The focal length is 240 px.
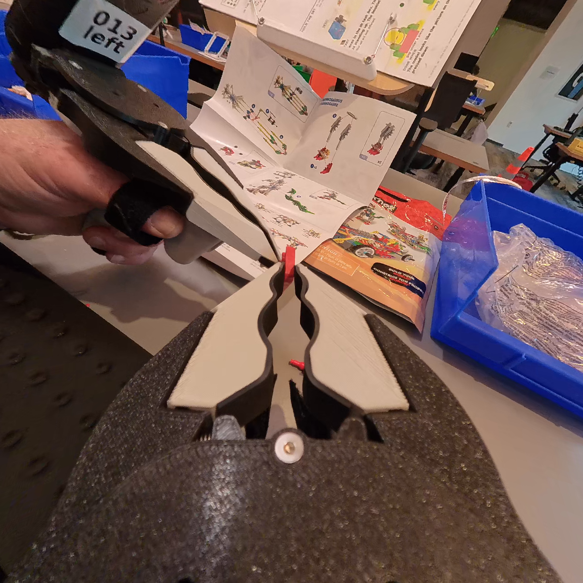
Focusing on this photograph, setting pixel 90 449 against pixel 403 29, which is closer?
pixel 90 449

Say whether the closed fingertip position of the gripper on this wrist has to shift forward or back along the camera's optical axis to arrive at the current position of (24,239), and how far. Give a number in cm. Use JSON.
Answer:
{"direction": "forward", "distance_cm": 8.1}

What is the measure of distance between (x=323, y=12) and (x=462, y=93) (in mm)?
2343

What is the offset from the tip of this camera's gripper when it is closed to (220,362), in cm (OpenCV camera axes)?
(-2.2, 3.7, -7.7)

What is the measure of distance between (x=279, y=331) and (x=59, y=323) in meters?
0.163

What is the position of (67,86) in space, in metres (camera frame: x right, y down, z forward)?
(-0.116, -0.106, 0.127)

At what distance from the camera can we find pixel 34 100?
297mm

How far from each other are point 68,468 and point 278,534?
0.485 ft

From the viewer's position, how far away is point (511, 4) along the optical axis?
4.768 m

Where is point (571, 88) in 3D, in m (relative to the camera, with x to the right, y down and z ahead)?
(5.319, -3.857, 4.655)

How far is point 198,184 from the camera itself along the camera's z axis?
14.3 cm

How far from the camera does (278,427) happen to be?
6.92 inches

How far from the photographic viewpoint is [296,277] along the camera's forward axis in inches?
5.00

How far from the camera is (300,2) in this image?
0.401 meters

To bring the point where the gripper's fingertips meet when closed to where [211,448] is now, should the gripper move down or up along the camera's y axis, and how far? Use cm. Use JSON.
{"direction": "down", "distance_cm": 4.8}

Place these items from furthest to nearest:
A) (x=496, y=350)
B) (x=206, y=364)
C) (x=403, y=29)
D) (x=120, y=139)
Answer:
(x=403, y=29) → (x=496, y=350) → (x=120, y=139) → (x=206, y=364)

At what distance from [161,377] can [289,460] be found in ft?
0.140

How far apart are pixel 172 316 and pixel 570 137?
5362mm

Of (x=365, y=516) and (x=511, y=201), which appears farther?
(x=511, y=201)

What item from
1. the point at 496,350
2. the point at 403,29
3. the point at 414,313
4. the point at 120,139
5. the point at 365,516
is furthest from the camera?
the point at 403,29

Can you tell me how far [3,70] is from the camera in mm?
395

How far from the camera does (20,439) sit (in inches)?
5.02

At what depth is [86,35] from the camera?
0.131m

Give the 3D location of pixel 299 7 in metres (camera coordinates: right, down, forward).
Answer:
(0.014, -0.467, 0.401)

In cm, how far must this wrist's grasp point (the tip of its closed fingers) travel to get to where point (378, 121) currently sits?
37.4

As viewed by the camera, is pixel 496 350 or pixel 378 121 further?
pixel 378 121

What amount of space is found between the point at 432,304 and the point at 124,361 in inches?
12.73
